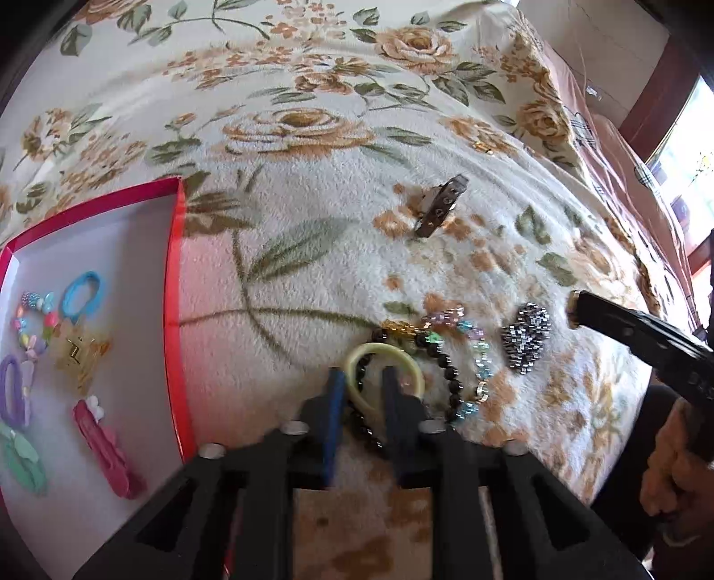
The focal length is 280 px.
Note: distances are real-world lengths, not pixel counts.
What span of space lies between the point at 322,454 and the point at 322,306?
0.305 ft

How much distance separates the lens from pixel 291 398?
0.124 meters

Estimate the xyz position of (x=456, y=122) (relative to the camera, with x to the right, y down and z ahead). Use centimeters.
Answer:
(14.1, -27.2, 32.6)

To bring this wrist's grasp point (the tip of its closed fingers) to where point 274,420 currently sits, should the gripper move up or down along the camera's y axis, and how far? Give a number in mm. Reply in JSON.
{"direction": "down", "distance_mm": 19}

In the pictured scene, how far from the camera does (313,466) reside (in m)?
0.066

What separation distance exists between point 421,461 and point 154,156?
1.018 feet

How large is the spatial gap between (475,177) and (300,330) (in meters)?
0.233

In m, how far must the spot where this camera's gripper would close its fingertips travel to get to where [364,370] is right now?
0.006

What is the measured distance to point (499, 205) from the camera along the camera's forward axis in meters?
0.235

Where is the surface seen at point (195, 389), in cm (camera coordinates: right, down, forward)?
(-8.4, 4.2, 11.5)

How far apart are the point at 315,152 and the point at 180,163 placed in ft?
0.414

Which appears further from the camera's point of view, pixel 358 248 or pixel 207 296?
pixel 358 248

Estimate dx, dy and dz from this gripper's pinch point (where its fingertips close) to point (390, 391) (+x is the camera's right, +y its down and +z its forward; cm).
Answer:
(1.1, -0.2, -2.9)

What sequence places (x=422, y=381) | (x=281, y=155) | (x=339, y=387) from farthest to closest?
(x=281, y=155) → (x=422, y=381) → (x=339, y=387)

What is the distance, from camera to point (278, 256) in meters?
0.162

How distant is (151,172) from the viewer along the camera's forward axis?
0.568 feet

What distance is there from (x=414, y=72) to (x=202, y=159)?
0.464 meters

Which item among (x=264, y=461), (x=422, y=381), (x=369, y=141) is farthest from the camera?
(x=369, y=141)

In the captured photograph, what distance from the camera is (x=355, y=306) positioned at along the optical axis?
0.157 metres

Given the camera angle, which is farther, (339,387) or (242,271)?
(242,271)

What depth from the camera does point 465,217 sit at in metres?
0.216

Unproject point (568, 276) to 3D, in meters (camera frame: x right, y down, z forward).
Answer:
(0.198, -0.028, 0.209)

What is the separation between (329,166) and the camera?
206mm

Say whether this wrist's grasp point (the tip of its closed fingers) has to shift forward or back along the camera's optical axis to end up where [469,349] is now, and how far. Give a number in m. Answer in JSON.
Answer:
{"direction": "forward", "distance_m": 0.024}

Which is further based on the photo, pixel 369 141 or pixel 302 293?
pixel 369 141

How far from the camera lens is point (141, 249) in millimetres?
137

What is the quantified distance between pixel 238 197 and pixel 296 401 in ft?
0.494
